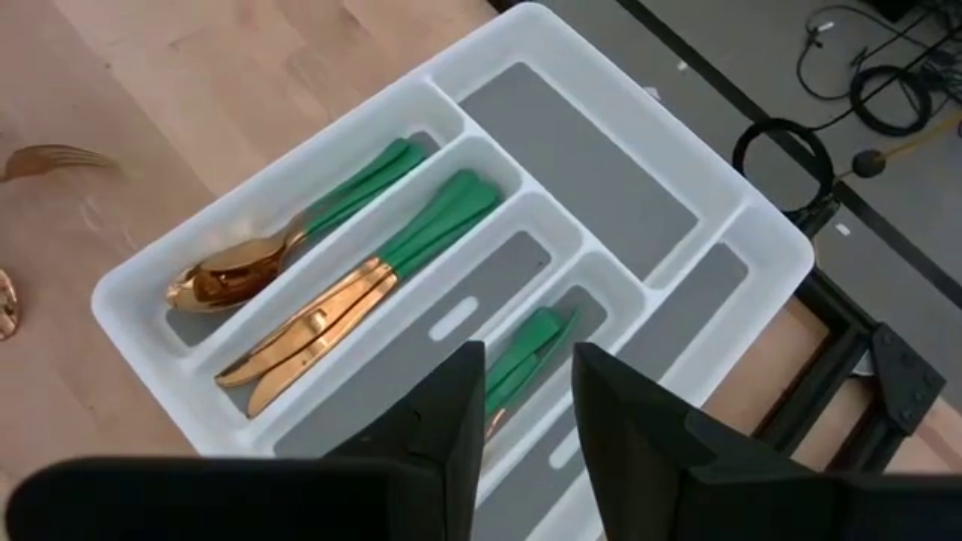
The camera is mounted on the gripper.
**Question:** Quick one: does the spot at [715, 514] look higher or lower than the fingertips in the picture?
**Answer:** Lower.

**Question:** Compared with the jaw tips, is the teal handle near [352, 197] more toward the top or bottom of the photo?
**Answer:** Top.

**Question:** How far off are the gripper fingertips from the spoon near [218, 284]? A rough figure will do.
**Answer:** Roughly 26 centimetres.

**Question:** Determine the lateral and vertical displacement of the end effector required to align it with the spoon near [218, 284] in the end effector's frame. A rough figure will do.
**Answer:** Left: 18 centimetres, down: 6 centimetres.

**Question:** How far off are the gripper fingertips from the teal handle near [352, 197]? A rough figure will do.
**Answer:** Roughly 28 centimetres.

